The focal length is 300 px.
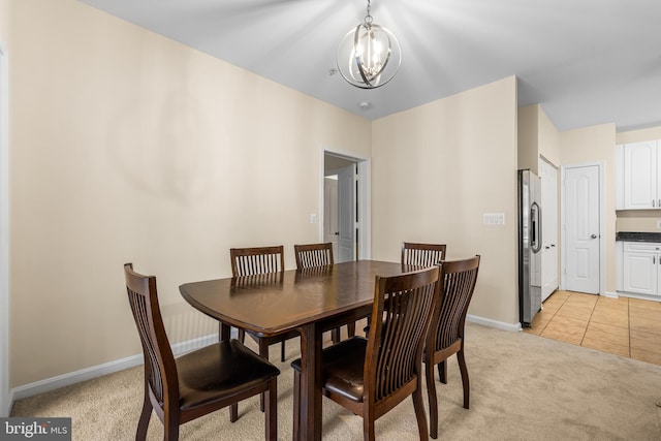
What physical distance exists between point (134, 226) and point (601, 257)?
6059mm

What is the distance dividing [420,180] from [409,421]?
2.83 metres

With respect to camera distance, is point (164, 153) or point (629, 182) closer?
point (164, 153)

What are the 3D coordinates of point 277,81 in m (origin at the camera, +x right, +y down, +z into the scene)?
(-0.58, -1.53, 3.24)

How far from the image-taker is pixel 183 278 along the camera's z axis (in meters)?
2.58

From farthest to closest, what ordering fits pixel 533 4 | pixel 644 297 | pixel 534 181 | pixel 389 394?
pixel 644 297
pixel 534 181
pixel 533 4
pixel 389 394

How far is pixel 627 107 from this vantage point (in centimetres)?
376

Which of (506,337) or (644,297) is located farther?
(644,297)

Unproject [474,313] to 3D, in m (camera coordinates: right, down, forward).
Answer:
(1.64, 1.06, 3.36)

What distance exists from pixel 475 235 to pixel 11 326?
396 cm

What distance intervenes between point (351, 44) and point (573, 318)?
3.88 meters

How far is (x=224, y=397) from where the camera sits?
121 centimetres

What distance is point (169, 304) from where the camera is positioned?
8.25ft

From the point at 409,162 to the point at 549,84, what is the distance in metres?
1.66

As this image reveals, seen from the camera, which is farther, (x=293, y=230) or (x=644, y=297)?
(x=644, y=297)

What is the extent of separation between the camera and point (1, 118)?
5.39 feet

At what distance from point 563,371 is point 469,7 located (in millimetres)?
2759

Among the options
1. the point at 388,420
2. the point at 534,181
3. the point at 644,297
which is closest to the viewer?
the point at 388,420

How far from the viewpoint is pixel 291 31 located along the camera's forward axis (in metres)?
2.37

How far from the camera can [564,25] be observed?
7.36 feet

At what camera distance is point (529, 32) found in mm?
2328

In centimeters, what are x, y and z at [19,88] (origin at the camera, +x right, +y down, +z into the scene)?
(-197, -84, 187)

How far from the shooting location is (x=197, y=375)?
4.23ft
